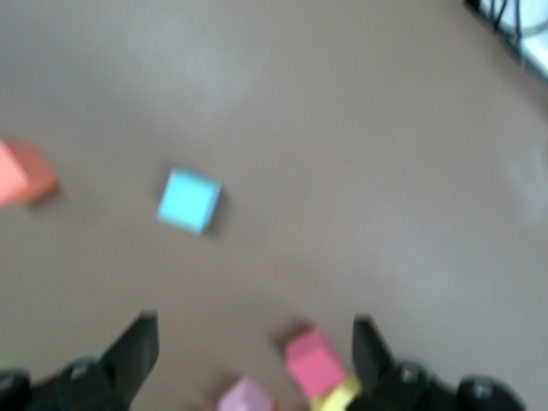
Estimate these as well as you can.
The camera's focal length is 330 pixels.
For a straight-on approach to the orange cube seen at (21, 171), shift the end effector 0.325 metres to the left and 0.088 metres up.
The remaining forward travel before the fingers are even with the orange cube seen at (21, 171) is 0.276 metres.
